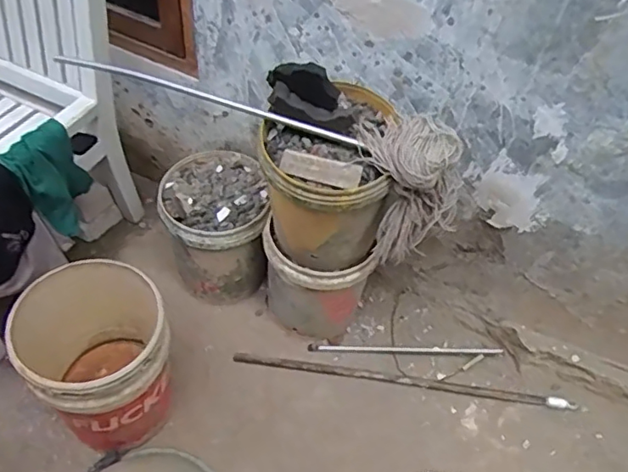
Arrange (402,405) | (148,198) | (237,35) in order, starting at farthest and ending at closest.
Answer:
(148,198) > (402,405) > (237,35)

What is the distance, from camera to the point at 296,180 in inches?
45.77

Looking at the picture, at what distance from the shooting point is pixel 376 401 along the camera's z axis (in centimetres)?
166.2

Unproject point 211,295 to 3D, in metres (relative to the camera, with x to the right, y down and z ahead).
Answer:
(-0.315, 0.181, 1.750)

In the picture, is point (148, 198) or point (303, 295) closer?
point (303, 295)

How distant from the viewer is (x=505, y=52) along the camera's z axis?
1175 mm

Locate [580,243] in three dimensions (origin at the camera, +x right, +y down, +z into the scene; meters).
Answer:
(0.663, 0.018, 1.418)

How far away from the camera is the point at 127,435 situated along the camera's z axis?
1421mm

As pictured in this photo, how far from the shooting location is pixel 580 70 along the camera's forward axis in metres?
1.137

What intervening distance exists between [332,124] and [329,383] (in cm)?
82.4

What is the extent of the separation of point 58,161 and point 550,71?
1187 millimetres

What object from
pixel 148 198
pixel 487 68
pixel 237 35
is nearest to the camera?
pixel 487 68

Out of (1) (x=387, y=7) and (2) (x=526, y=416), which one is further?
(2) (x=526, y=416)

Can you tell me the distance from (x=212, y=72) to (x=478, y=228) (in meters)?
0.878

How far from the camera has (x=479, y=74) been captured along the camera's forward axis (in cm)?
123.5

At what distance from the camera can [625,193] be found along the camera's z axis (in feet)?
4.114

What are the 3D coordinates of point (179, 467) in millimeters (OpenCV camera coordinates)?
(-349, 601, 1477)

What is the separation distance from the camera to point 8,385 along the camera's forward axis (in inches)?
62.68

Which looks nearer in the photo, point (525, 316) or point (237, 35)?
point (237, 35)

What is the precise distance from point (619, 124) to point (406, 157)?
446 mm

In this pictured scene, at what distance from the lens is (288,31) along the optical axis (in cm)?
142.3

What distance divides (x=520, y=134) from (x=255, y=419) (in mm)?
1032

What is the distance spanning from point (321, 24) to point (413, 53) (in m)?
0.239
